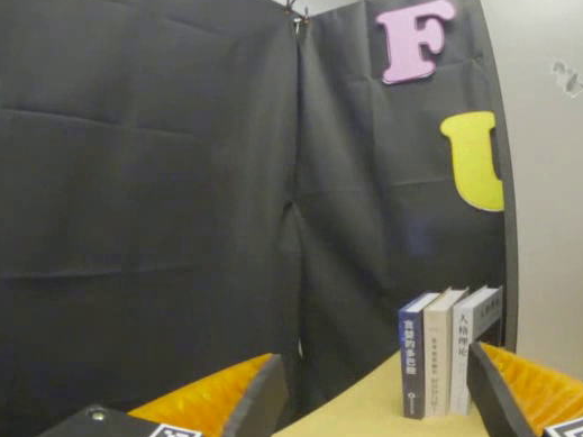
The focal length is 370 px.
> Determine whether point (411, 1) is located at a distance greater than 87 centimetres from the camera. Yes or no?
Yes
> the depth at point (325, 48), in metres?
1.264 metres
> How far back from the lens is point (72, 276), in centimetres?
72.8 centimetres
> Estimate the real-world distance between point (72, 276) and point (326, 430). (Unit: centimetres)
68.0 centimetres
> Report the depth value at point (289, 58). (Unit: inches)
51.1 inches
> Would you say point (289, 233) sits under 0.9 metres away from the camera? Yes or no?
No
